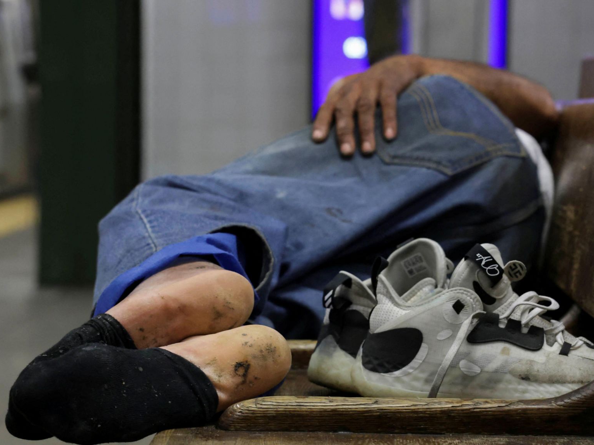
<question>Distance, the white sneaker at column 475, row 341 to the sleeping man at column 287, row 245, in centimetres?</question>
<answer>The vector from the white sneaker at column 475, row 341 to the sleeping man at column 287, row 245 has a length of 34.4 centimetres.</answer>
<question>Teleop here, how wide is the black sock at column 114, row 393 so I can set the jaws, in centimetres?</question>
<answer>The true width of the black sock at column 114, row 393 is 9.0 centimetres.</answer>
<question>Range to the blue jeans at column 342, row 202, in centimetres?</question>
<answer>The blue jeans at column 342, row 202 appears at a camera distance of 134.5 centimetres.</answer>
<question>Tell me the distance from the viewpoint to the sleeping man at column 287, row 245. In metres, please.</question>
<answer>From where the picture was taken, the sleeping man at column 287, row 245 is about 1.297 metres away.</answer>
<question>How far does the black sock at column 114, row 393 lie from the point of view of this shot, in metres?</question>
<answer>In this image, the depth of the black sock at column 114, row 393 is roughly 0.930 metres.</answer>
